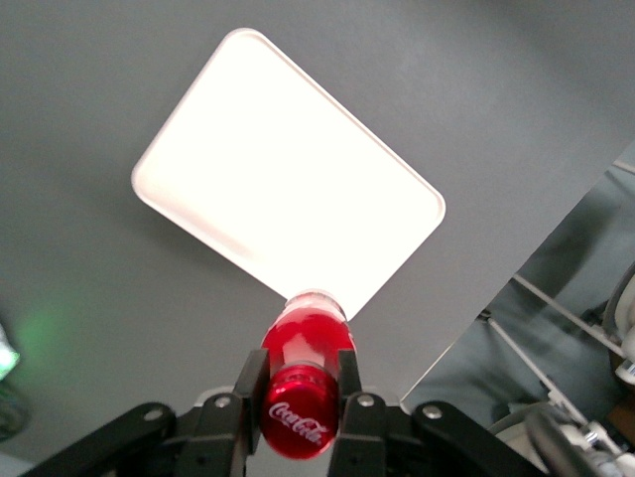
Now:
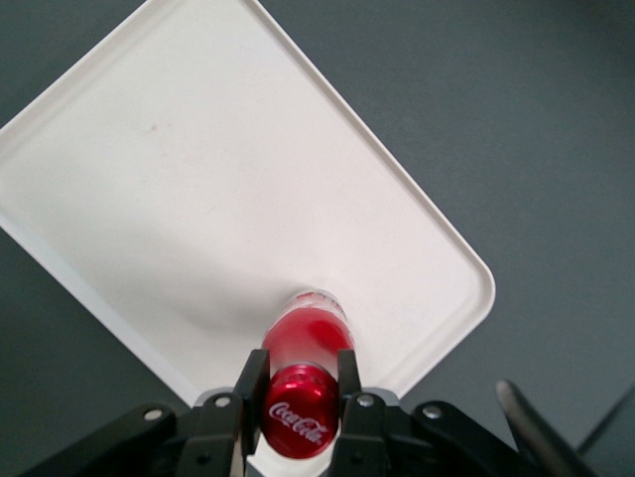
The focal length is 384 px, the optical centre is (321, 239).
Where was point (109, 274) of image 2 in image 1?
[216, 231]
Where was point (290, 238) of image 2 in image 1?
[314, 197]
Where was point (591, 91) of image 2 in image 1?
[499, 74]
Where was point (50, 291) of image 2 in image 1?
[186, 245]
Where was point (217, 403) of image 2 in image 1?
on the gripper
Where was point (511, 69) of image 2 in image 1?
[443, 68]
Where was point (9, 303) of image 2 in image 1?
[167, 254]
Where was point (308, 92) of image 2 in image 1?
[313, 108]
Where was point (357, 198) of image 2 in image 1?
[351, 168]
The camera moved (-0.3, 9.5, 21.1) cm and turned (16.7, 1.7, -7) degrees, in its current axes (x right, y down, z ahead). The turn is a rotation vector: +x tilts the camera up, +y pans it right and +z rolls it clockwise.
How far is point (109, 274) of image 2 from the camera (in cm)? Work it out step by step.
Same point in image 1: (216, 231)
Lens distortion: small
Corrected for the turn = (216, 231) rotated by (-16.7, -1.7, 7) degrees = (195, 331)
Disparity in x = 195 - 109 = 86 px
Pixels from centre = 195 - 321 = -126 px
Depth = (focal length * move right - pixels from centre * move ahead) / disparity = (384 * (-0.3) - (-126) * 21.1) / 86 = (-115.2 - (-2658.6)) / 86 = 2543.4 / 86 = 29.6 cm
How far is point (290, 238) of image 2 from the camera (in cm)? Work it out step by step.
Same point in image 1: (314, 197)
Lens distortion: small
Corrected for the turn = (314, 197) rotated by (-16.7, -1.7, 7) degrees = (301, 308)
Disparity in y = 308 - 238 = 70 px
Pixels from centre = 308 - 239 = 69 px
Depth = (focal length * move down - pixels from centre * move ahead) / disparity = (384 * 9.5 - 69 * 21.1) / 70 = (3648 - 1455.9) / 70 = 2192.1 / 70 = 31.3 cm
